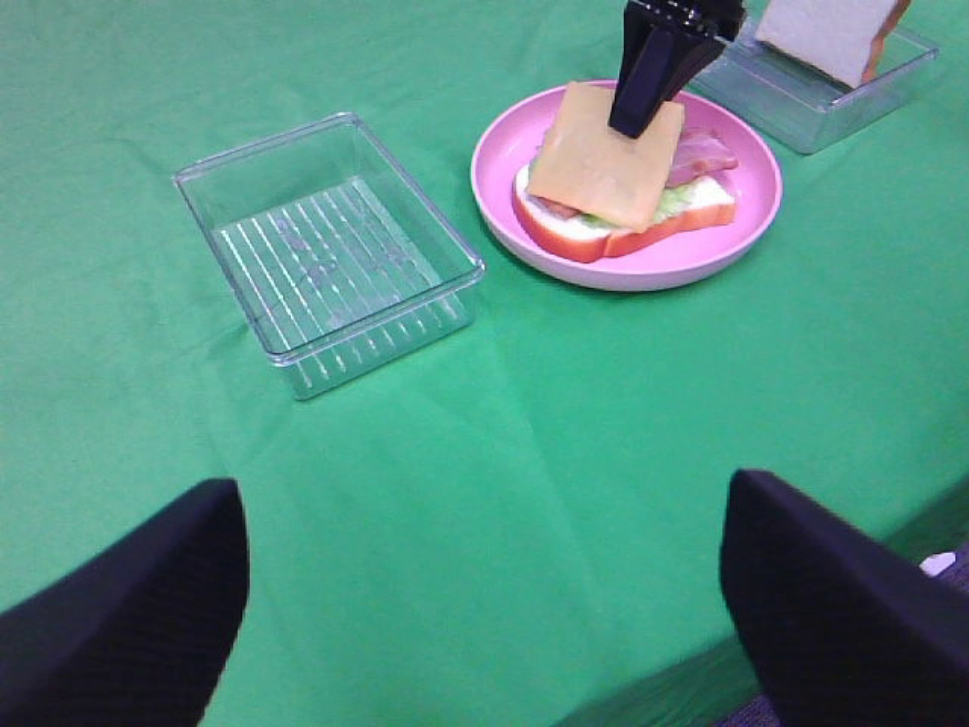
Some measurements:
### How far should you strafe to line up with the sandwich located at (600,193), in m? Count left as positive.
-0.084

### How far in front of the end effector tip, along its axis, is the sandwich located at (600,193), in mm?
392

